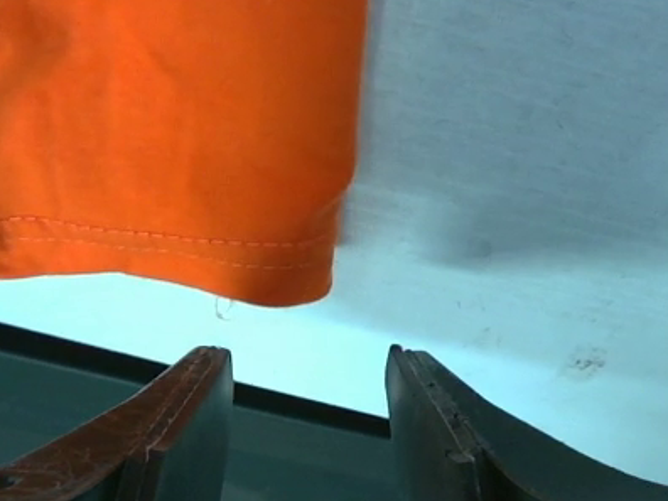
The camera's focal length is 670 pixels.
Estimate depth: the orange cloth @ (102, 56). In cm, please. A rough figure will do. 13
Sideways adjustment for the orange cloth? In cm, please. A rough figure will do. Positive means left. 4
